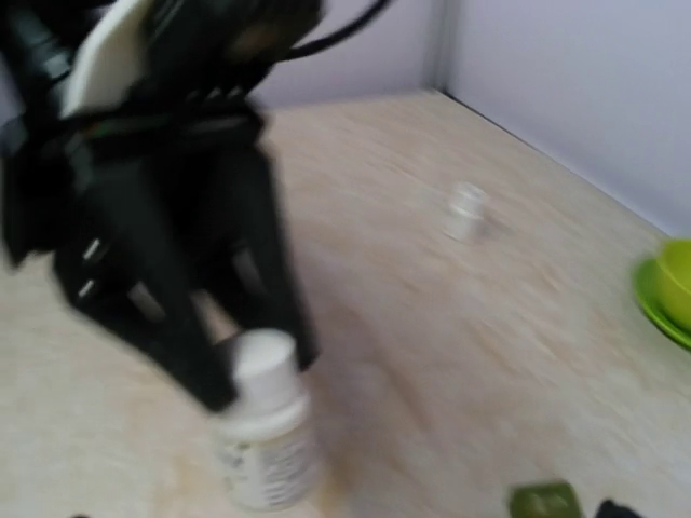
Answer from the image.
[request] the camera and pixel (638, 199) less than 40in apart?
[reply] Yes.
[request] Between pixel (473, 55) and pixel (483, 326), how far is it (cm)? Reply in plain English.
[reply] The distance separating pixel (483, 326) and pixel (473, 55) is roughly 57.9cm.
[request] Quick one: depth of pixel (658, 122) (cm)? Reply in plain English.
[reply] Along the camera's viewing axis, pixel (658, 122) is 60.3cm out.
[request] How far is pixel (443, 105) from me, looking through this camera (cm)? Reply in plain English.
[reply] From where the picture was taken, pixel (443, 105) is about 84.8cm away.
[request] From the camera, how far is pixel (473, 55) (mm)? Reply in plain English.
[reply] Seen from the camera, pixel (473, 55) lies at a depth of 860mm.
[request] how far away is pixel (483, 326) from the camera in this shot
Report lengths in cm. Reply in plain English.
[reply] The estimated depth of pixel (483, 326) from the camera is 44.3cm.
